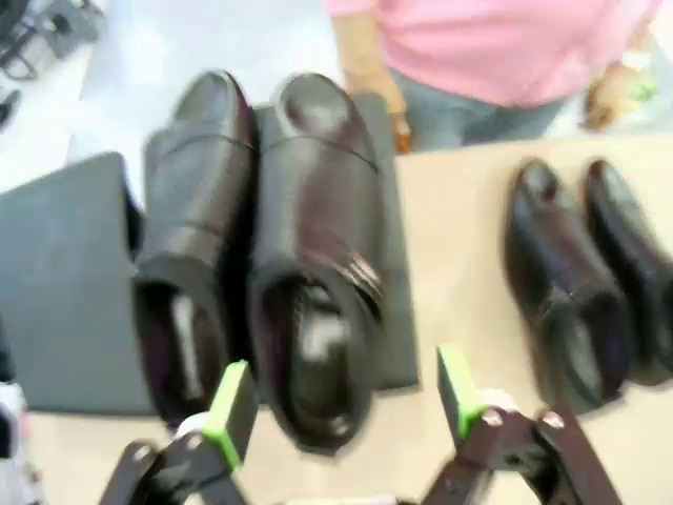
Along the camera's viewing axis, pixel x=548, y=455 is 8.1 cm out.
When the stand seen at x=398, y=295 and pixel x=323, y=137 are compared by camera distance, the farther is the stand seen at x=398, y=295.
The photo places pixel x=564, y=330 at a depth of 27.9 cm.
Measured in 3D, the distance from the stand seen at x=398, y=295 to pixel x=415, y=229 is 10.9 cm.
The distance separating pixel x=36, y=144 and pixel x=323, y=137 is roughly 212.5 cm.
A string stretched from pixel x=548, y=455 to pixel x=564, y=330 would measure 23.9 cm.
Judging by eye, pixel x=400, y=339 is 29.3 cm from the camera.
